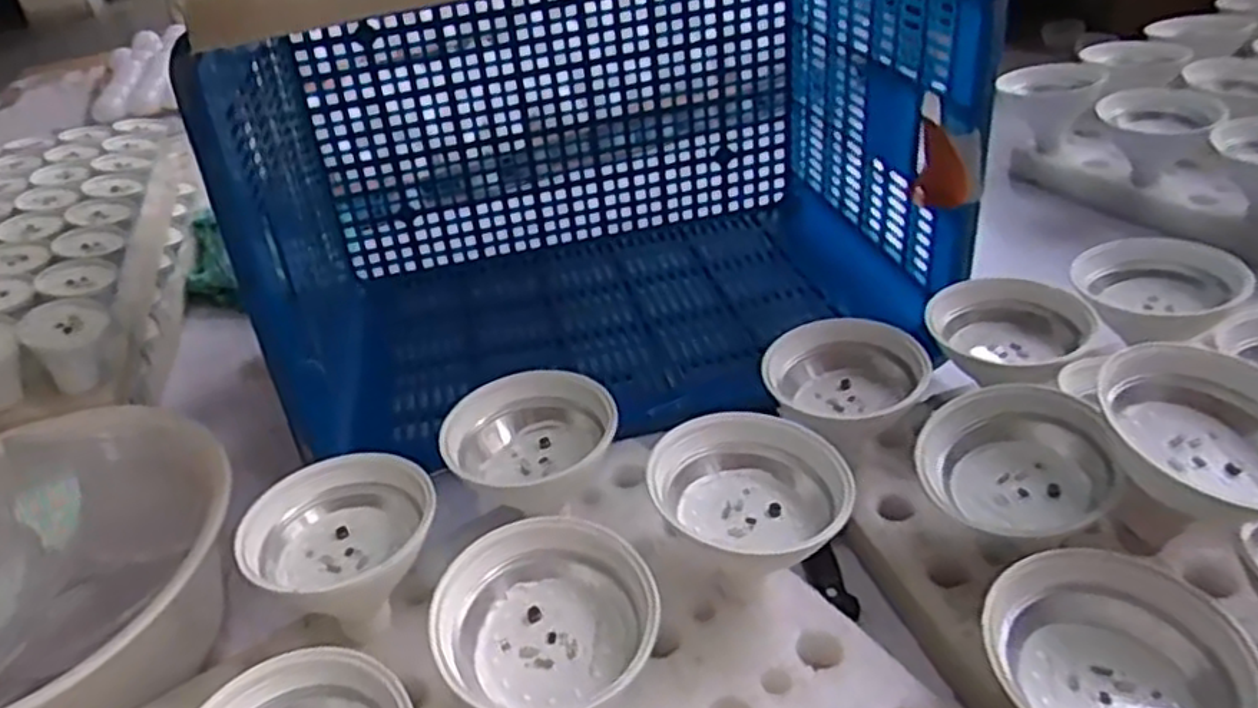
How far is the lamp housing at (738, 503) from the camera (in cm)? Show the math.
Edge pixels: (646, 485), (855, 485)
True span ≈ 12.3 cm
Span in pixels = 855 - 646 = 209 px
Focal length ≈ 850 px
Depth = focal length * true span / span in pixels = 850 * 12.3 / 209 = 50.0 cm
